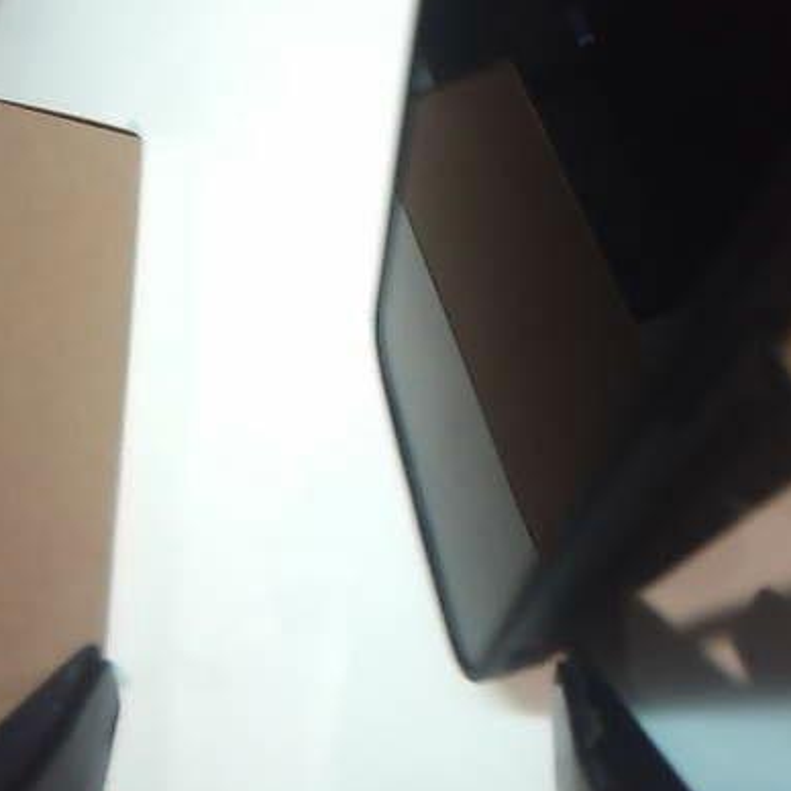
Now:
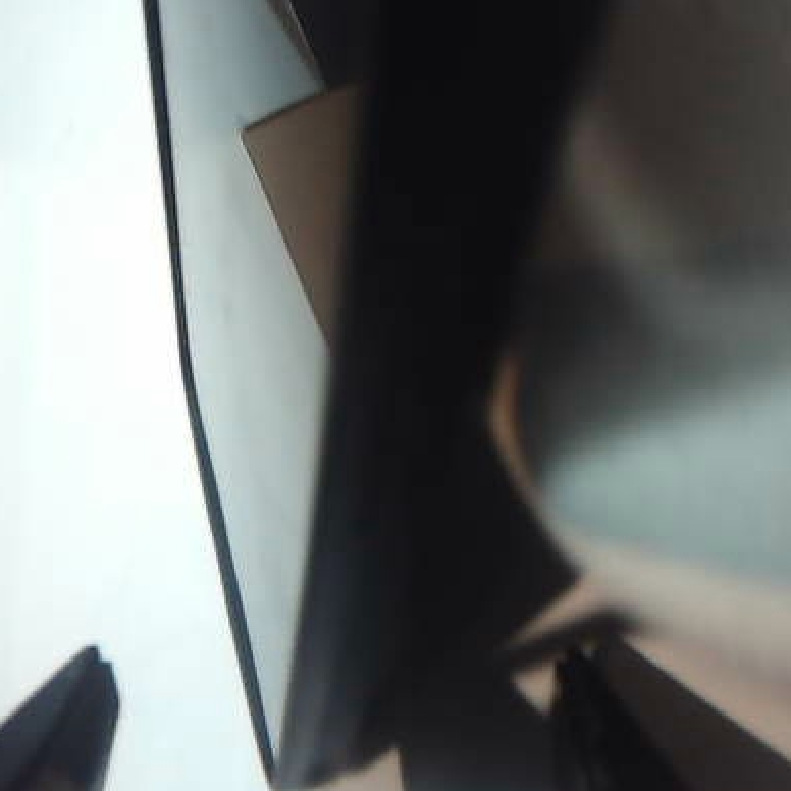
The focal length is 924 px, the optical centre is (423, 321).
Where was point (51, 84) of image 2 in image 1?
[219, 73]
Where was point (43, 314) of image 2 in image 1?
[209, 282]
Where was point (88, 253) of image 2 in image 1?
[258, 227]
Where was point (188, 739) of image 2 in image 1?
[362, 653]
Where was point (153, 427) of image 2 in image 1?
[327, 382]
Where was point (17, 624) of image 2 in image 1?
[179, 558]
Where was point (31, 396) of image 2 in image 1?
[195, 355]
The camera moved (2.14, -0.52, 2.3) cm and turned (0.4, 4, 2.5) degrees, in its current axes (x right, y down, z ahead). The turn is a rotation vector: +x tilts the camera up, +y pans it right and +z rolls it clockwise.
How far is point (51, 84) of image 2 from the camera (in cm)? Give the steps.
In image 1: (219, 73)
Lens distortion: small
Without the rotation = (219, 73) rotated by (-0.4, -4, -2.5) degrees = (140, 86)
Disparity in x = 140 - 51 = 89 px
Pixels from centre = 140 - 423 = -283 px
Depth = (focal length * move right - pixels from centre * move ahead) / disparity = (924 * 2.14 - (-283) * 2.3) / 89 = (1977.36 - (-650.9)) / 89 = 2628.26 / 89 = 29.5 cm
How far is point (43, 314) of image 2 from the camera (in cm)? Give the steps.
In image 1: (209, 282)
Lens distortion: small
Without the rotation = (209, 282) rotated by (-0.4, -4, -2.5) degrees = (138, 299)
Disparity in x = 138 - 43 = 95 px
Pixels from centre = 138 - 423 = -285 px
Depth = (focal length * move right - pixels from centre * move ahead) / disparity = (924 * 2.14 - (-285) * 2.3) / 95 = (1977.36 - (-655.5)) / 95 = 2632.86 / 95 = 27.7 cm
